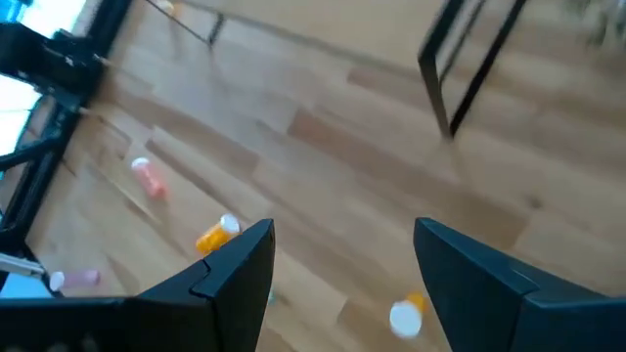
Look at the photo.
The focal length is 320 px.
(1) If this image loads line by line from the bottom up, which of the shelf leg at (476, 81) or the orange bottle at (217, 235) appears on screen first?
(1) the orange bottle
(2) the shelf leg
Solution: (1)
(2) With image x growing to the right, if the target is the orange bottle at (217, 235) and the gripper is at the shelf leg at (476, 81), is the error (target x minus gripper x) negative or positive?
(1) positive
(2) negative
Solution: (2)
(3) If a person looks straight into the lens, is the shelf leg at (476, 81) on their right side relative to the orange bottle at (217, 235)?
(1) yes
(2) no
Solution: (2)
